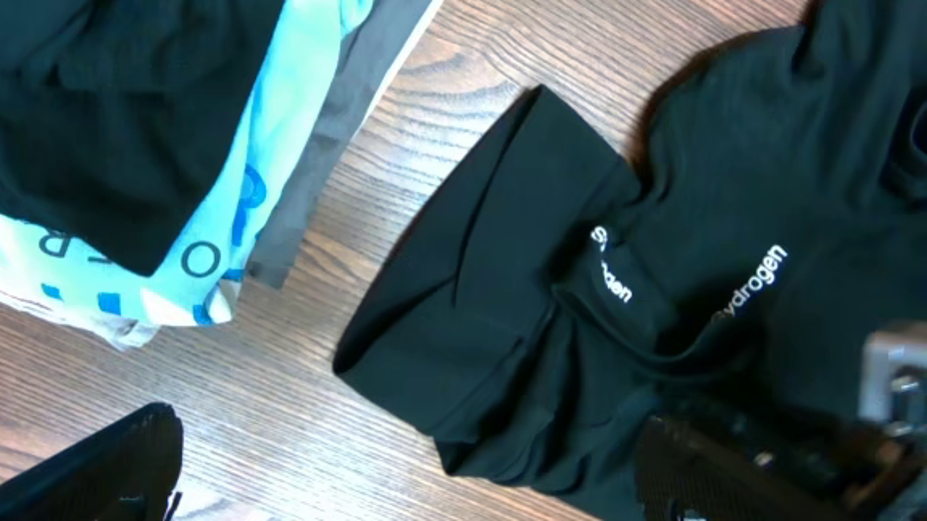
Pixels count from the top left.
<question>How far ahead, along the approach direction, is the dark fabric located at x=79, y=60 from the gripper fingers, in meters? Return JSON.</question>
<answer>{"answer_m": 0.095}</answer>
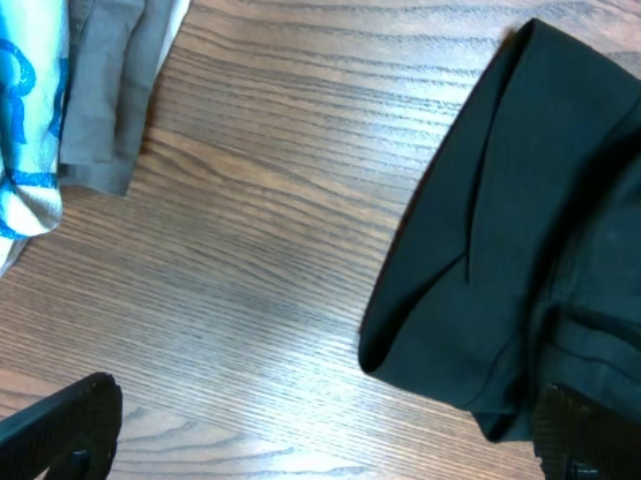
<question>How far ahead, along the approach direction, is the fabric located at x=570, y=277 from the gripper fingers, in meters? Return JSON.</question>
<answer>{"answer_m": 0.129}</answer>
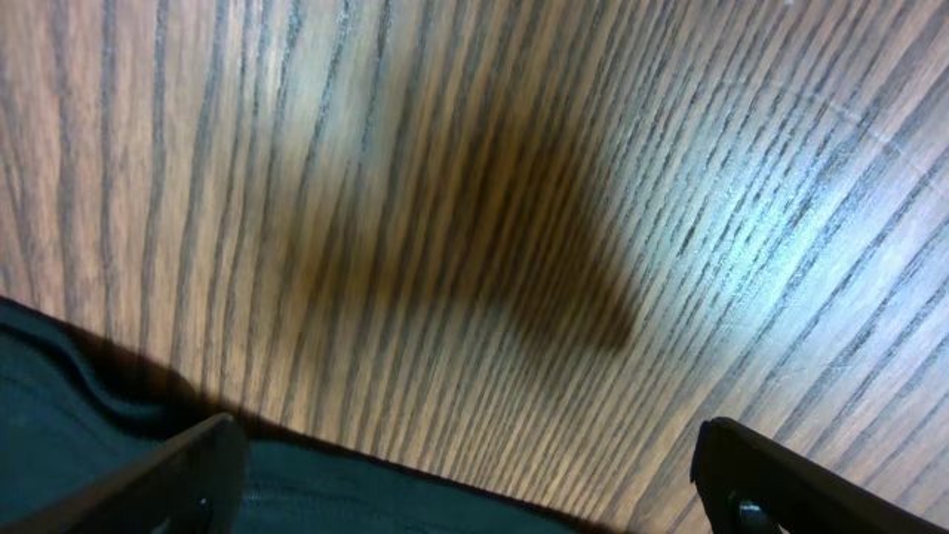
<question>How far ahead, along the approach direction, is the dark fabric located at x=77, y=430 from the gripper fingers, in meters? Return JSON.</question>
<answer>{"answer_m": 0.032}</answer>
